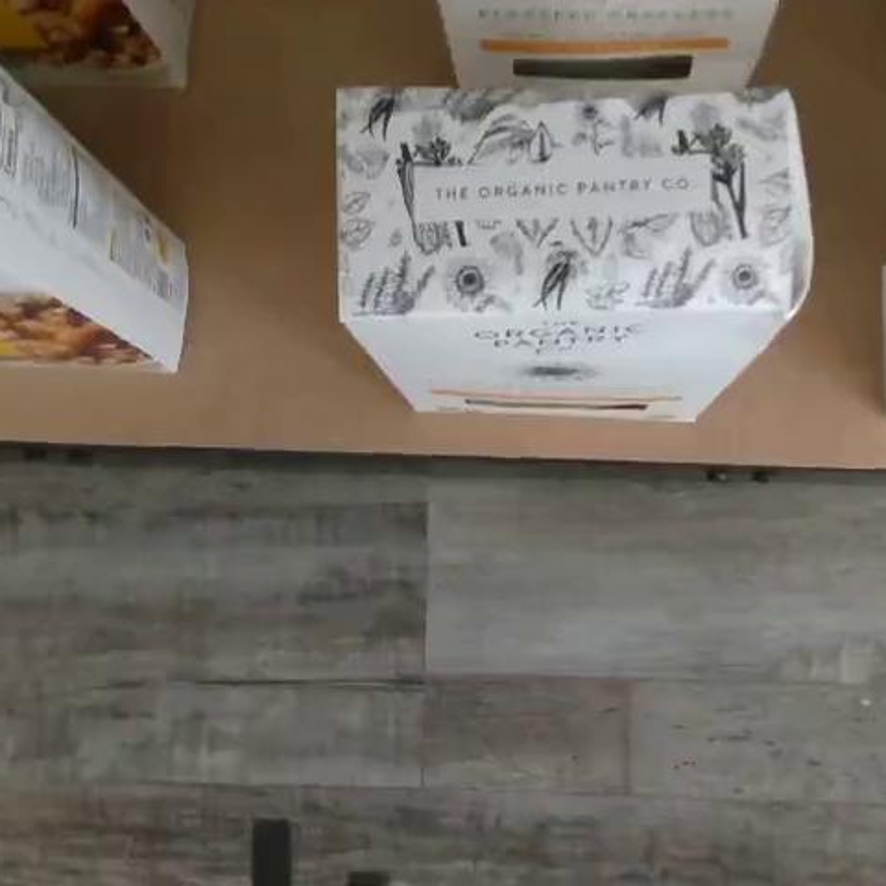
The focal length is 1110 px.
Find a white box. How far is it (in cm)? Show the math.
Pixel: (569, 257)
Edges: (339, 253), (810, 256)
Span in the image = sqrt((810 - 339)**2 + (256 - 253)**2) = 471 px
Actual span ~ 12.2 cm
Distance = focal length * actual span / span in the image = 1110 * 12.2 / 471 = 28.8 cm
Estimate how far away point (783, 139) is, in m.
0.28
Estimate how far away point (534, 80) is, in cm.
45.5
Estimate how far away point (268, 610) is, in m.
0.54
